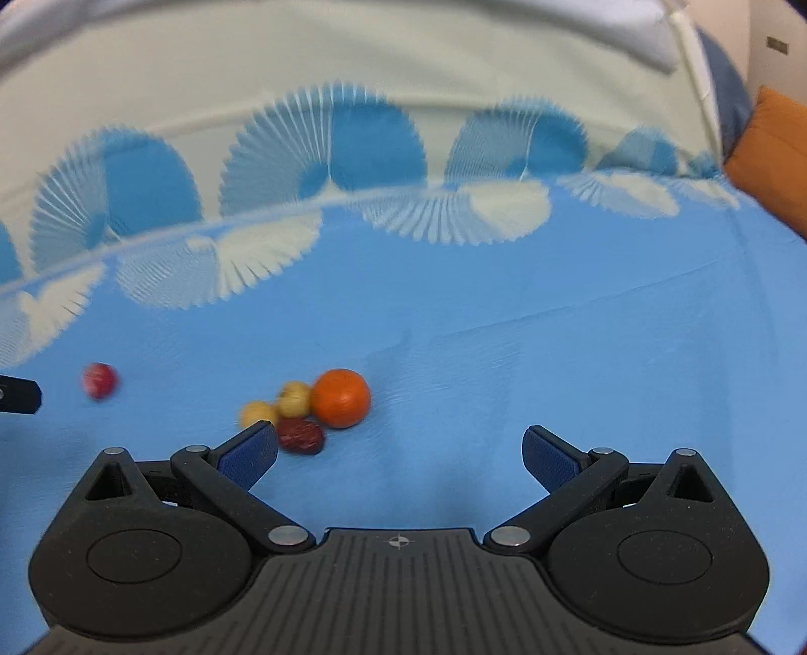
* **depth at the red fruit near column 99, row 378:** 0.236 m
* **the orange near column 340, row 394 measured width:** 0.037 m
